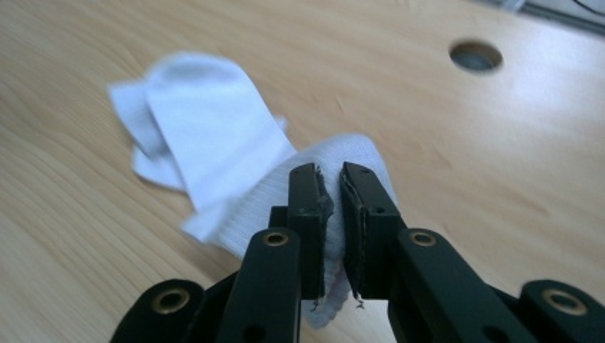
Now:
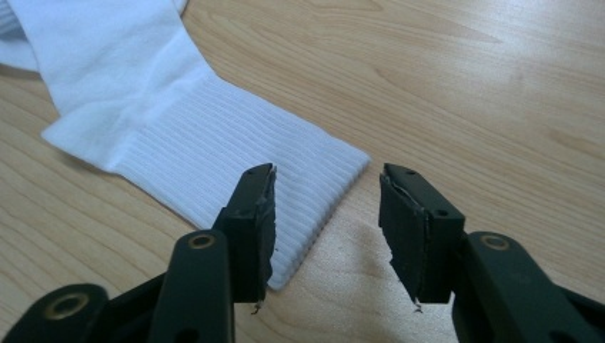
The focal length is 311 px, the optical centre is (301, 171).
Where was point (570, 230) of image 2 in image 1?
out of view
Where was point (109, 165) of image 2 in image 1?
hidden
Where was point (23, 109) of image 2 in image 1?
[166, 224]
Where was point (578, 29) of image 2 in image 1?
out of view
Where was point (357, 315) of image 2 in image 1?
out of view
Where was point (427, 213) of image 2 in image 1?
on the gripper
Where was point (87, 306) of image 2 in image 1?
on the gripper
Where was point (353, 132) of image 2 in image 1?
hidden
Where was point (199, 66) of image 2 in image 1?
hidden
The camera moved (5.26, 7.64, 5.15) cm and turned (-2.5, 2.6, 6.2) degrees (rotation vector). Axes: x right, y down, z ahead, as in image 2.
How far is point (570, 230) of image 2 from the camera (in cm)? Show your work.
Match in image 1: out of view, so can't triangulate
Estimated depth ≈ 12.9 cm
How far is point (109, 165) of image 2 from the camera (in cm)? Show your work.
Match in image 1: hidden, so can't triangulate
Estimated depth ≈ 15.5 cm
